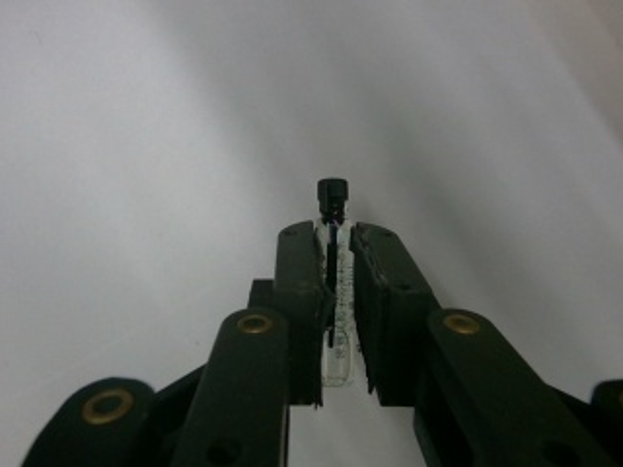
Operator: Estimate how far from the lens the spot at pixel (308, 327) is. (in centimetres)
Robot: 7.8 cm
Operator: At which pixel can you see the small vial, and how far away, in centimetres?
Robot: (337, 288), 9.3 cm
